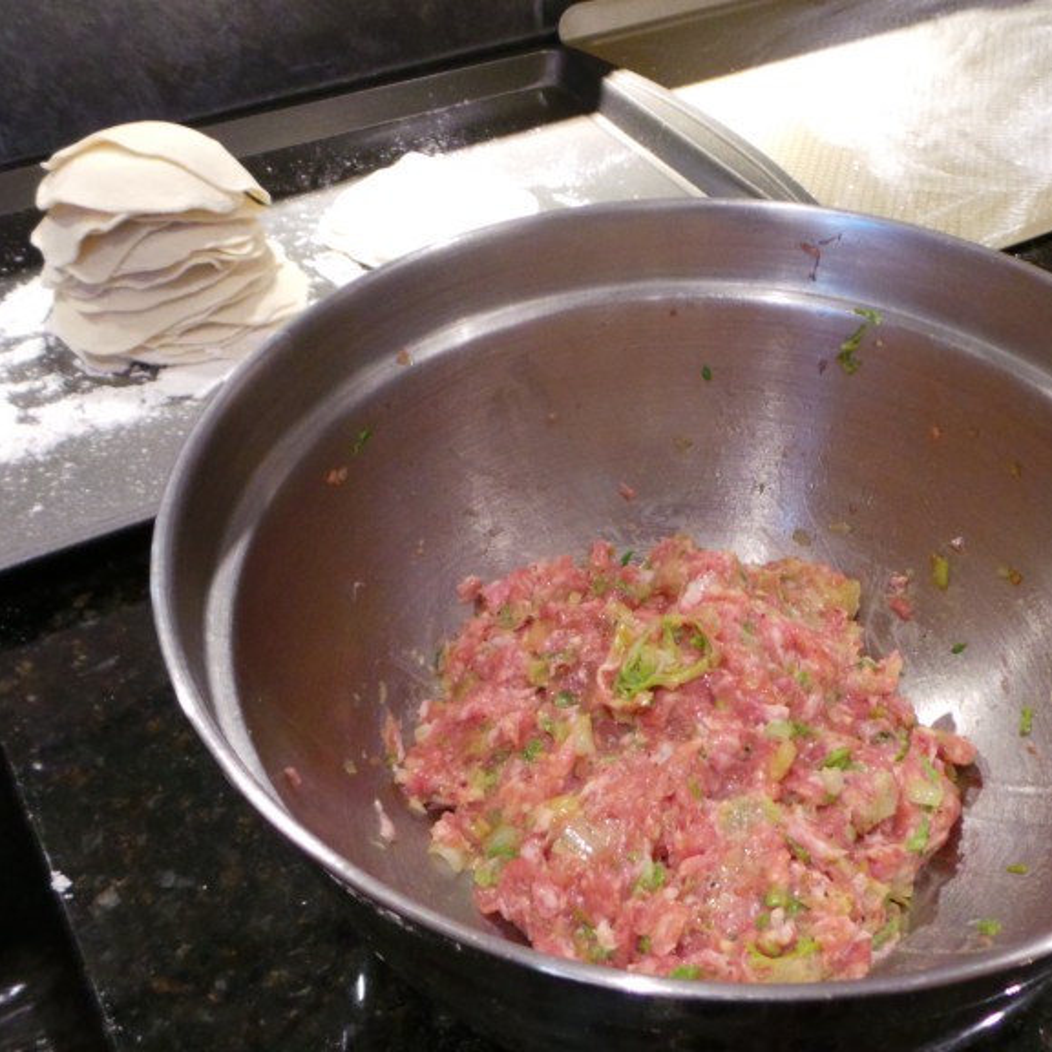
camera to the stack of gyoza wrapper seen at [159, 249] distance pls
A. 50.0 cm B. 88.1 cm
A
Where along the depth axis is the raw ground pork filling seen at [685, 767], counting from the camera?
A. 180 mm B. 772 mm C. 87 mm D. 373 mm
D
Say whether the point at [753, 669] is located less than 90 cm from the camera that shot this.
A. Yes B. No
A
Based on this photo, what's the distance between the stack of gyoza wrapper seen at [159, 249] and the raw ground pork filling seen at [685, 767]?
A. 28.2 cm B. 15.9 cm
A
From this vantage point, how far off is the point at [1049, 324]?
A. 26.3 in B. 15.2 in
B
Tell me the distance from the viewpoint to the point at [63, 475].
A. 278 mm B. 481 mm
B
